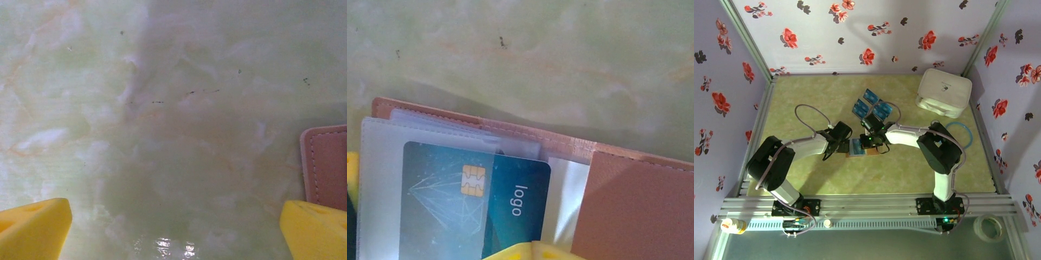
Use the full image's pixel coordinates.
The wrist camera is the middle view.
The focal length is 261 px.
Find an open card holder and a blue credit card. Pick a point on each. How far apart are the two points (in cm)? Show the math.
Open card holder: at (658, 219), depth ≈ 8.4 cm
Blue credit card: at (505, 199), depth ≈ 9.2 cm
Offset across the image ≈ 5.1 cm
Depth offset = 9.2 − 8.4 = 0.8 cm
Straight-line distance = √(offset across the image² + depth offset²) = √(5.1² + 0.8²) = 5.2 cm
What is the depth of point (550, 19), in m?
0.09
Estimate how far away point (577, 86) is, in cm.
9.1
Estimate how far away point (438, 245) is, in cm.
9.8
